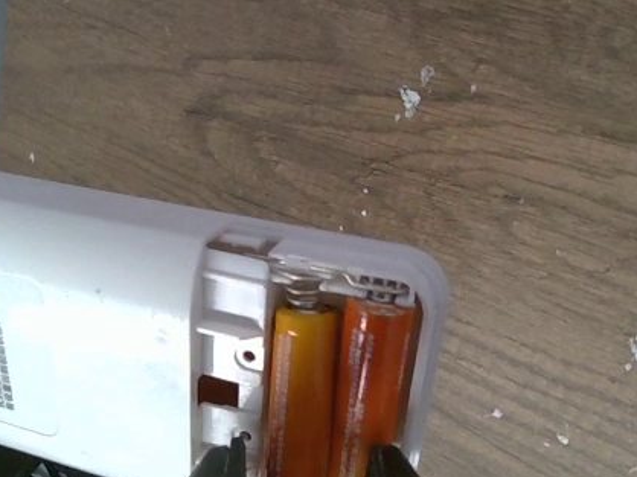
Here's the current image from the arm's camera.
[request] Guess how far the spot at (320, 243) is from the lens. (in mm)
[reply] 92
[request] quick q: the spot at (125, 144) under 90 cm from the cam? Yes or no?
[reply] Yes
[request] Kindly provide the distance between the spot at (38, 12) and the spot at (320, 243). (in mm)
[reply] 441
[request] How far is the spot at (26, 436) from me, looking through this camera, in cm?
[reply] 10.9
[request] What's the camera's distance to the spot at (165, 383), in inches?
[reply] 3.7
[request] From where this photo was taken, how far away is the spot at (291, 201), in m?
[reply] 0.345
